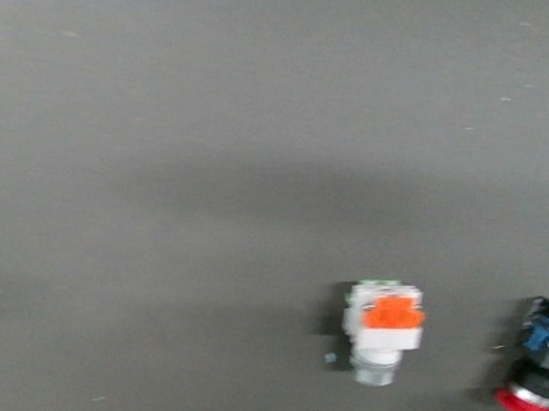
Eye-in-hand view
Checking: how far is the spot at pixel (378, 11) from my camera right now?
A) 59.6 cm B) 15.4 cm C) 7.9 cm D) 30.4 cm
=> D
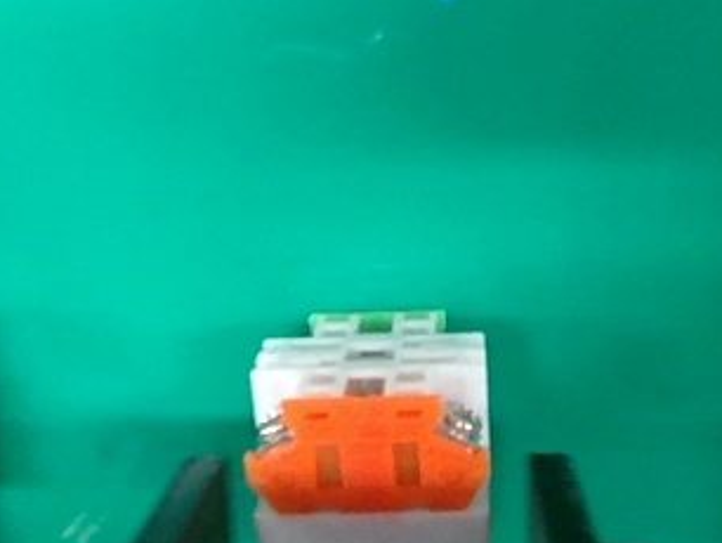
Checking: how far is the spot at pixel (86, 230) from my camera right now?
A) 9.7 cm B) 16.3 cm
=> B
